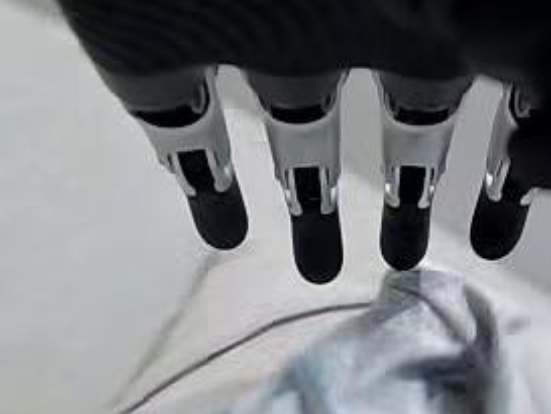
How far back from the lens is pixel (317, 148)?
[A] 152 millimeters
[B] 79 millimeters
Answer: A
Nearer to camera: pixel (180, 140), or pixel (83, 33)?
[A] pixel (180, 140)
[B] pixel (83, 33)
Answer: B
If you measured from the camera, would pixel (196, 73) or pixel (317, 19) be closer?
[A] pixel (317, 19)
[B] pixel (196, 73)
Answer: A
